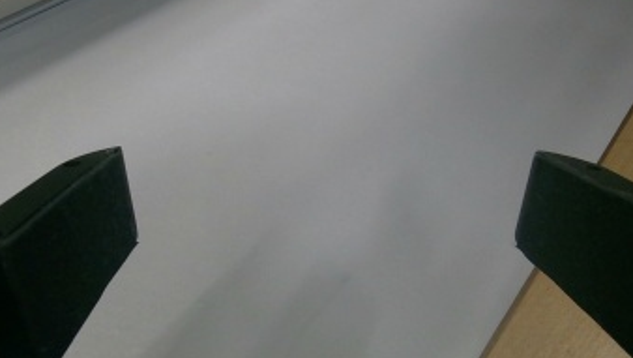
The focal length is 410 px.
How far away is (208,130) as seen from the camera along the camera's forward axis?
16.7 cm

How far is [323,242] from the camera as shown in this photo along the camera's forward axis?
0.142 meters

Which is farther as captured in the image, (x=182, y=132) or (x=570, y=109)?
(x=570, y=109)

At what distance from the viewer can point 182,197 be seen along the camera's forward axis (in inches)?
5.83

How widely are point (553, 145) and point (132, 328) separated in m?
0.175

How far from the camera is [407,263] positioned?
5.52 inches

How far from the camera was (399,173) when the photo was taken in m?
0.161

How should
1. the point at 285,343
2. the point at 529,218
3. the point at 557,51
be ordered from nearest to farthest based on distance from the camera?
1. the point at 529,218
2. the point at 285,343
3. the point at 557,51

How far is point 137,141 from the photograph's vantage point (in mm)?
161

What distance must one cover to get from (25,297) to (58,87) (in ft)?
0.479

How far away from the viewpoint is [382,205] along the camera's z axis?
152mm

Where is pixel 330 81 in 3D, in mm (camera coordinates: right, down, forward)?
(6, -45, 187)

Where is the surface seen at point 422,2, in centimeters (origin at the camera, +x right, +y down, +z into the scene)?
(5.8, -9.7, 22.5)

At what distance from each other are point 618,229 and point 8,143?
19.6 centimetres

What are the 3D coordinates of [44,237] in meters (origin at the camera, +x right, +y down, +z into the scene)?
(-0.045, 0.010, 0.065)

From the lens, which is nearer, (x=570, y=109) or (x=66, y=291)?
(x=66, y=291)

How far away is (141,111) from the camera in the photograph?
0.170 meters

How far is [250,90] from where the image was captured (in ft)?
0.592

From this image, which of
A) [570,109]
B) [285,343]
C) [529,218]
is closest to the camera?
[529,218]

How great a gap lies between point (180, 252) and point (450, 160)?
0.110 metres

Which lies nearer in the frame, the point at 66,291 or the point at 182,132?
the point at 66,291

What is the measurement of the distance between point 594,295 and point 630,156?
0.425ft
